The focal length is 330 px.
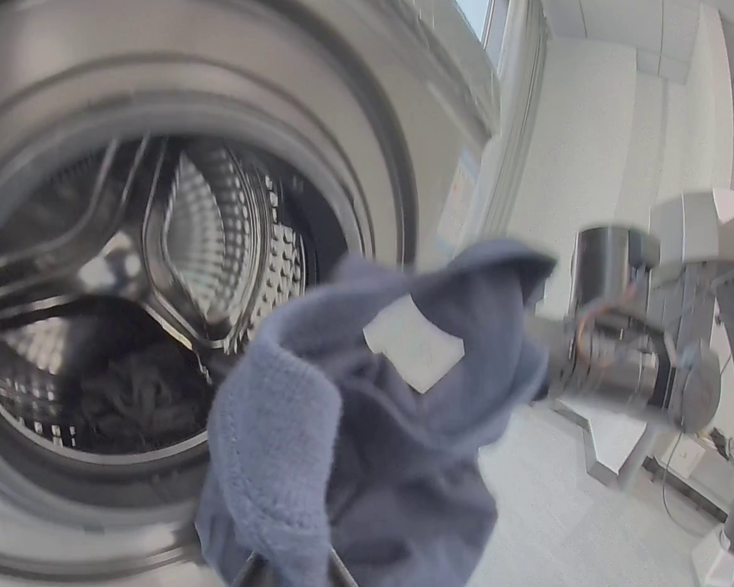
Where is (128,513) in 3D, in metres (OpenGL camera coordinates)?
(-0.181, -0.168, -0.169)

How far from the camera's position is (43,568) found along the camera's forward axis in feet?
0.34

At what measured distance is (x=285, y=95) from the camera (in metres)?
0.18

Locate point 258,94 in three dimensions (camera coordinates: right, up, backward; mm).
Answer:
(-53, 112, -164)

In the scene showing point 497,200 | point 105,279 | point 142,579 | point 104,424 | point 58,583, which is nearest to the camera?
point 58,583

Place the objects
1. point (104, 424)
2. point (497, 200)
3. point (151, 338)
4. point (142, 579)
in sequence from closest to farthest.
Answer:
1. point (142, 579)
2. point (104, 424)
3. point (151, 338)
4. point (497, 200)

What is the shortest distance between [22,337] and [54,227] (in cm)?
15.7

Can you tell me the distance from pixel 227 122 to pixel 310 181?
71mm

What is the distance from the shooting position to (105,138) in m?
0.11

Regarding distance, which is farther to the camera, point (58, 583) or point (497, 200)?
point (497, 200)

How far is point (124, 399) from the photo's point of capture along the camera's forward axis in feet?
0.91

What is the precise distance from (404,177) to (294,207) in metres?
0.10

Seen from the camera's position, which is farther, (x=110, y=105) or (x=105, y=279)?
(x=105, y=279)

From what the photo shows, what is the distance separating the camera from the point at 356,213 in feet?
0.83

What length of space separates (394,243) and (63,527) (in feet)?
1.18

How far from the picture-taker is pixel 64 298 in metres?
0.30

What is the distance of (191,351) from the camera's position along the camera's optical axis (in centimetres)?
45.5

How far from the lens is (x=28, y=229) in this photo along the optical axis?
0.25 metres

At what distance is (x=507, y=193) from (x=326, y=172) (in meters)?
2.27

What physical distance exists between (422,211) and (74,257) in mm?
399

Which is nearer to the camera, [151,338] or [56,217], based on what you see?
[56,217]

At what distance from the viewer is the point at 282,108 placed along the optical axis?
0.18 meters

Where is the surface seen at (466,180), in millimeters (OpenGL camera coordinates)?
(114, 129, -373)
